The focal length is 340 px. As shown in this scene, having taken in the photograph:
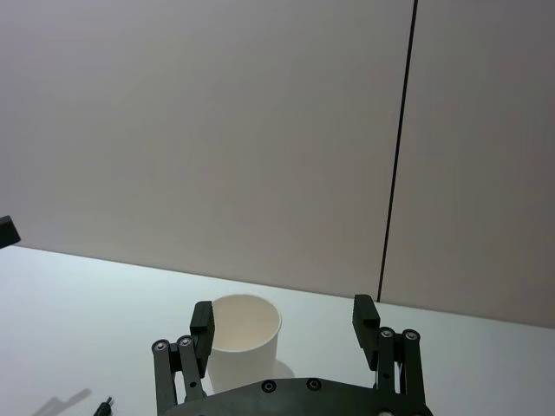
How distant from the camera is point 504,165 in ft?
1.514

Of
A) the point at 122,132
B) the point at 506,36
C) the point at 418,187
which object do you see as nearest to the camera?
the point at 506,36

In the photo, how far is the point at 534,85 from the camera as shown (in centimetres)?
42.3

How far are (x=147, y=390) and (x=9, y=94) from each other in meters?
0.576

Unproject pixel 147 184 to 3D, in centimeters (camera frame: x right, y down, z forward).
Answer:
(-23.7, -4.3, 61.3)

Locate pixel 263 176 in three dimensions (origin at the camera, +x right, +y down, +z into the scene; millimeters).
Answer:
(-26, -52, 555)

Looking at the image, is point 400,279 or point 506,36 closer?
point 506,36

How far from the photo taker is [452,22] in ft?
1.388

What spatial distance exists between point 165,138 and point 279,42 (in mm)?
244

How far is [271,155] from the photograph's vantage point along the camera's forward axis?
53.9 cm

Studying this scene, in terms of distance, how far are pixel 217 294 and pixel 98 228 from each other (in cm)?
28.1

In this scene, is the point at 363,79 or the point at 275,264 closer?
the point at 363,79

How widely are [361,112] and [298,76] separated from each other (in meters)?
0.103

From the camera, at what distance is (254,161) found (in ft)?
1.804

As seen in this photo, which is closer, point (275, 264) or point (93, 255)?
point (275, 264)

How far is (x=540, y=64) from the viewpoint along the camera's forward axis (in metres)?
0.415

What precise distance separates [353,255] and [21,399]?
1.595ft

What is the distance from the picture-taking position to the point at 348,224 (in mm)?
549

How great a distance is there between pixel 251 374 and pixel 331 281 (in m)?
0.260

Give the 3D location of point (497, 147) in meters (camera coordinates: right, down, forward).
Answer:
(0.295, -0.082, 0.457)

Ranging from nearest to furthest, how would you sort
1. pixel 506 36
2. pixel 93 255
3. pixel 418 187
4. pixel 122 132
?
pixel 506 36 → pixel 418 187 → pixel 122 132 → pixel 93 255

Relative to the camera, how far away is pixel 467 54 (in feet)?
1.411

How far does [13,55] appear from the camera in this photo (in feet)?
1.904
